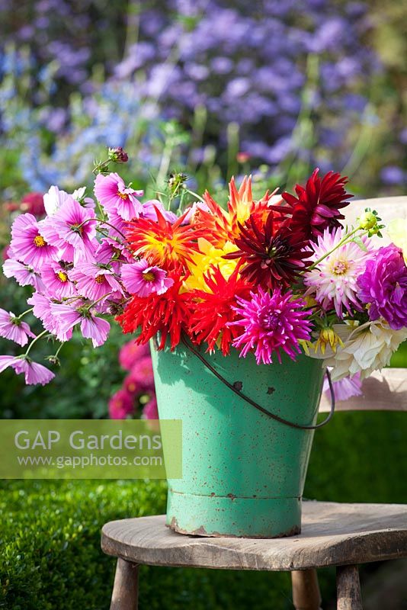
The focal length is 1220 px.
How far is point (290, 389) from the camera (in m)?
1.842
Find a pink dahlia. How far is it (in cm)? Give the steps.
Pixel: (336, 272)
Endpoints: (338, 315), (339, 229)
Span in the image = sqrt((339 - 338)^2 + (315 - 229)^2) = 86 px
Physical span: about 12.3 cm
Depth = focal length * physical span / span in the image = 1220 * 12.3 / 86 = 174.5 cm
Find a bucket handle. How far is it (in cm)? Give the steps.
Pixel: (256, 404)
Endpoints: (181, 340), (328, 421)
Span in the image = sqrt((328 - 181)^2 + (421 - 340)^2) = 168 px
Physical span: about 25.1 cm
Depth = focal length * physical span / span in the image = 1220 * 25.1 / 168 = 182.3 cm
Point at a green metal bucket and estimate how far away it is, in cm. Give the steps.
Pixel: (237, 441)
Endpoints: (232, 350), (245, 536)
Span in the image = sqrt((245 - 232)^2 + (536 - 350)^2) = 186 px
Physical span: about 28.4 cm
Depth = focal length * physical span / span in the image = 1220 * 28.4 / 186 = 186.3 cm
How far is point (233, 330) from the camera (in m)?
1.751
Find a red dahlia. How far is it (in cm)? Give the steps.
Pixel: (217, 309)
Endpoints: (206, 351), (238, 265)
Span in the image = sqrt((238 - 206)^2 + (351 - 265)^2) = 92 px
Physical span: about 13.0 cm
Depth = focal length * physical span / span in the image = 1220 * 13.0 / 92 = 172.4 cm
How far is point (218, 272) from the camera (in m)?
1.749
